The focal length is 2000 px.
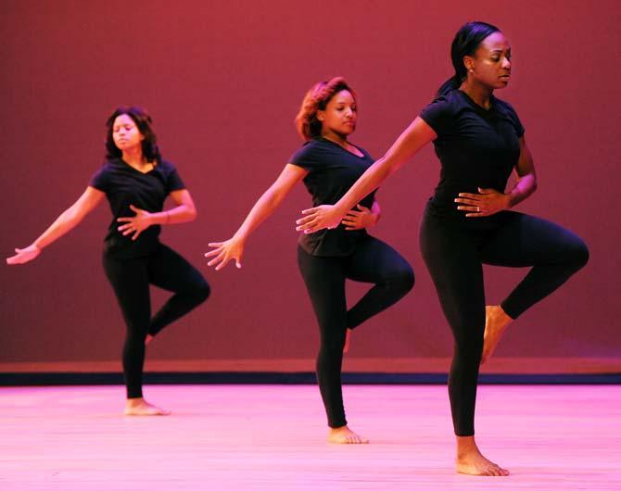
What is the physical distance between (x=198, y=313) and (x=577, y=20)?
2920 millimetres

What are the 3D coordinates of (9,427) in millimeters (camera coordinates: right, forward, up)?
(-1245, 8277, -754)

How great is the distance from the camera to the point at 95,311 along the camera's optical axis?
12.5m

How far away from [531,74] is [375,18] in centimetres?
100

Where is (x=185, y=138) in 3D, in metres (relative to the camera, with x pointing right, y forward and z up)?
(-0.76, 12.26, 0.66)

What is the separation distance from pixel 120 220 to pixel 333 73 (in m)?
3.17

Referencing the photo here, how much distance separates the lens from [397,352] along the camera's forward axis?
475 inches

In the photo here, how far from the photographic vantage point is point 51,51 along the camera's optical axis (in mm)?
12428

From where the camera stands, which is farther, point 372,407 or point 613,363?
point 613,363

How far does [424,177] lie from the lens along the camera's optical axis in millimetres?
11917

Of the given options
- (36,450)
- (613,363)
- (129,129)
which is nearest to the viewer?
(36,450)

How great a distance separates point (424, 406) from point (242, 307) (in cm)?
279

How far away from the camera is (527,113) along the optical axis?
38.6 feet

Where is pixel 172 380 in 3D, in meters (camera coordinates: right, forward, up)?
(-0.84, 12.21, -0.82)

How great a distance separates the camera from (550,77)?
11762mm

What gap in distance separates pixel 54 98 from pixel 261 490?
286 inches

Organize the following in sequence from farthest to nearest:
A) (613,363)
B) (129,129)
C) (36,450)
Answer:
(613,363) > (129,129) > (36,450)

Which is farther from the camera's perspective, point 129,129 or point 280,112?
point 280,112

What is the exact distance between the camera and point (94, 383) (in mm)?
12219

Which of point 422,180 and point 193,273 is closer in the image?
point 193,273

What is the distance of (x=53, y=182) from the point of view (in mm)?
12404

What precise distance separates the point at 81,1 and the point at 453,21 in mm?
2335

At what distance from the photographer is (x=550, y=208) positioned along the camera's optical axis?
11723 millimetres
